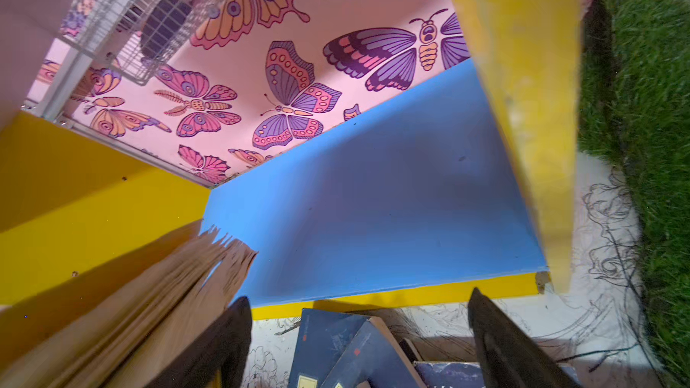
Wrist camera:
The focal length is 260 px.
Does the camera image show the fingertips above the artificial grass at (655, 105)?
No.

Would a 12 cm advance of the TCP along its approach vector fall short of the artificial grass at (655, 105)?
Yes.

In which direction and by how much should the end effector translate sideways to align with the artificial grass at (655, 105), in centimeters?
It's 25.9 cm to the right.

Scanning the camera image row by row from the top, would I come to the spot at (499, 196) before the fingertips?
Yes.

